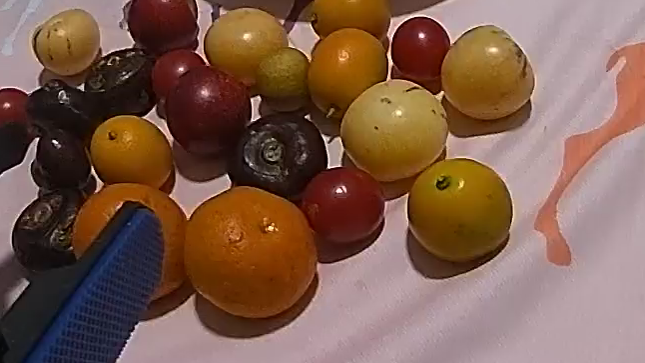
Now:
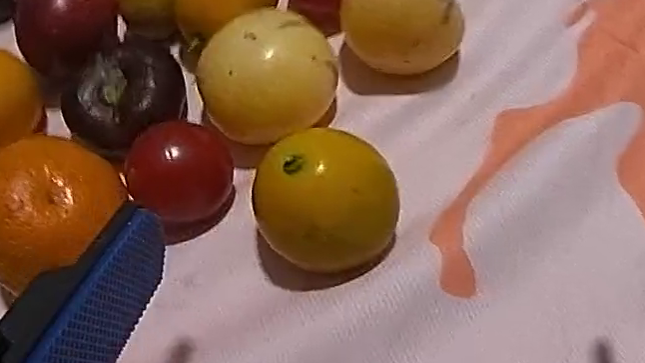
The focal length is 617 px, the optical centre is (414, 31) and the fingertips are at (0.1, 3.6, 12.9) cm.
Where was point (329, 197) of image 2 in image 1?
[471, 203]
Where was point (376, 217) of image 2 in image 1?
[502, 215]
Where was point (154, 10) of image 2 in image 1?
[291, 90]
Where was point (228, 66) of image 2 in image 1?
[373, 124]
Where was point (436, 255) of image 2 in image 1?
[542, 239]
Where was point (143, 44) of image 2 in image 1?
[284, 117]
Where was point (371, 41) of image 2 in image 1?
[469, 96]
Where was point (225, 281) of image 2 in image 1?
[388, 280]
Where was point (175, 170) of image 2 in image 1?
[345, 202]
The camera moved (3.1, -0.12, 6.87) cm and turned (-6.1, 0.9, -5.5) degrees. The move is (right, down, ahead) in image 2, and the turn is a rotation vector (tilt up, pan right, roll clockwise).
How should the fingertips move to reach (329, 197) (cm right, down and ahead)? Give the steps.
In image 1: (471, 203)
Lens distortion: small
With the camera's turn undone = (471, 203) rotated by (6.1, -0.9, 5.5) degrees = (447, 138)
Shift in x = 447 − 329 = 118 px
Pixels from centre = 447 − 414 = 33 px
Depth = (focal length × move right − pixels from centre × move ahead) / shift = (617 × 3.1 − 33 × 6.87) / 118 = (1912.7 − 226.71) / 118 = 1685.99 / 118 = 14.3 cm
Right of the camera = (x − centre x) × depth / focal length = (329 − 414) × 14.3 / 617 = -2.0 cm
Down from the camera = (y − centre y) × depth / focal length = (197 − 31) × 14.3 / 617 = 3.8 cm
Offset = (right, down, depth) − fingertips = (-2.0, 3.8, 14.3) − (0.1, 3.6, 12.9) = (-2.1, 0.2, 1.4) cm
Is that point where the fingertips would close? maybe
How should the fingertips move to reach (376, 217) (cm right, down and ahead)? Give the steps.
In image 1: (502, 215)
Lens distortion: small
With the camera's turn undone = (502, 215) rotated by (6.1, -0.9, 5.5) degrees = (476, 152)
Shift in x = 476 − 376 = 100 px
Pixels from centre = 476 − 414 = 62 px
Depth = (focal length × move right − pixels from centre × move ahead) / shift = (617 × 3.1 − 62 × 6.87) / 100 = (1912.7 − 425.94) / 100 = 1486.76 / 100 = 14.9 cm
Right of the camera = (x − centre x) × depth / focal length = (376 − 414) × 14.9 / 617 = -0.9 cm
Down from the camera = (y − centre y) × depth / focal length = (217 − 31) × 14.9 / 617 = 4.5 cm
Offset = (right, down, depth) − fingertips = (-0.9, 4.5, 14.9) − (0.1, 3.6, 12.9) = (-1.0, 0.9, 2.0) cm
Is that point where the fingertips would close? no
